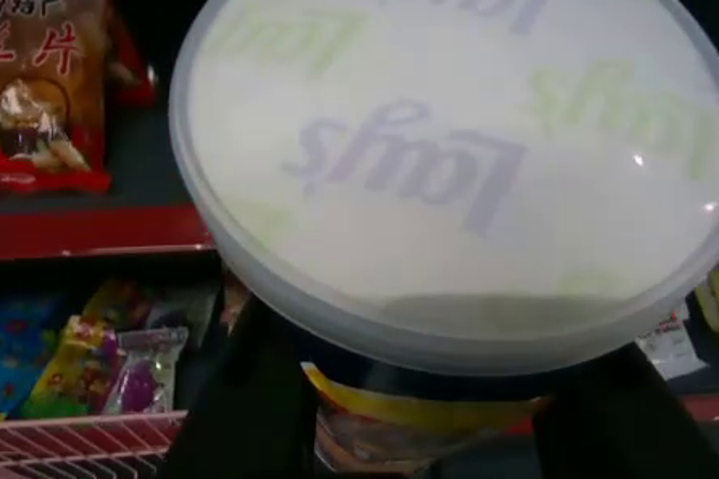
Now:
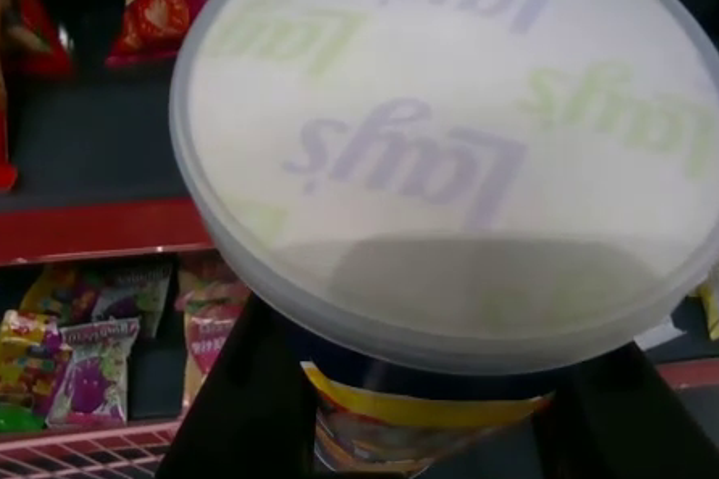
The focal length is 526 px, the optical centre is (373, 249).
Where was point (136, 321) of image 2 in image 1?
[185, 331]
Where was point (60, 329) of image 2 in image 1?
[117, 335]
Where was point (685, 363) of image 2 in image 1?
[710, 395]
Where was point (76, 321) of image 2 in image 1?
[131, 328]
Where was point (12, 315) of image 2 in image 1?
[75, 320]
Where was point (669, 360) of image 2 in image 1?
[693, 391]
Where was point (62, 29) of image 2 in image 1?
[150, 67]
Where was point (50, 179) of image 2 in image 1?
[138, 184]
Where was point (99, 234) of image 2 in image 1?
[175, 230]
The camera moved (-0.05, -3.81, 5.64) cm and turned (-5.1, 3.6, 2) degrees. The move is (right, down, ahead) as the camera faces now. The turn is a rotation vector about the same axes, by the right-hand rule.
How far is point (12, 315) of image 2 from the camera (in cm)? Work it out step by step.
In image 1: (75, 320)
Lens distortion: small
Without the rotation = (75, 320) rotated by (5.1, -3.6, -2) degrees = (35, 286)
Parallax in y = 286 - 315 = -29 px
Pixels from centre = 286 - 249 = 37 px
Depth = (focal length × move down - pixels from centre × move ahead) / parallax = (526 × (-3.81) - 37 × 5.64) / (-29) = (-2004.06 - 208.68) / (-29) = -2212.74 / (-29) = 76.3 cm
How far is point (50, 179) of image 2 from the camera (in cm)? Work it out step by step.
In image 1: (138, 184)
Lens distortion: small
Without the rotation = (138, 184) rotated by (5.1, -3.6, -2) degrees = (90, 142)
Parallax in x = 90 - 50 = 40 px
Pixels from centre = 90 - 373 = -283 px
Depth = (focal length × move right - pixels from centre × move ahead) / parallax = (526 × (-0.05) - (-283) × 5.64) / 40 = (-26.3 - (-1596.12)) / 40 = 1569.82 / 40 = 39.2 cm
